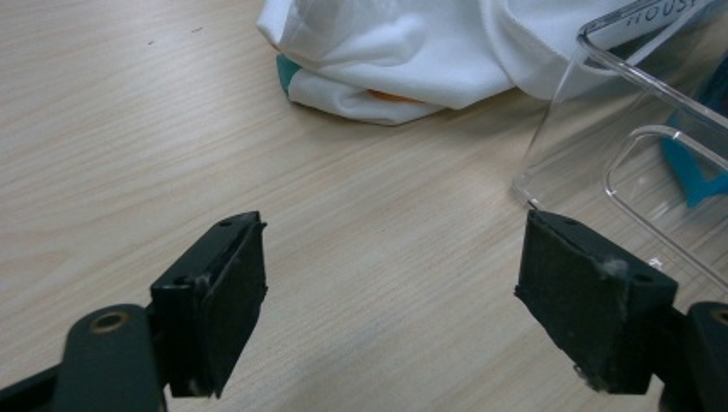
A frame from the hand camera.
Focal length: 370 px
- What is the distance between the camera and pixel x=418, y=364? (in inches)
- 5 in
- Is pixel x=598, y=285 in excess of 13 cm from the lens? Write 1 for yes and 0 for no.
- 0
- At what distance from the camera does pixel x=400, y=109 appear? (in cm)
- 20 cm
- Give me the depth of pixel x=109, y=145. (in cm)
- 20 cm
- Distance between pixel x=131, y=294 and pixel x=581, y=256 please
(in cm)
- 16 cm
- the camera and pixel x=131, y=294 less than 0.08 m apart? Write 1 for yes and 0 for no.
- 0
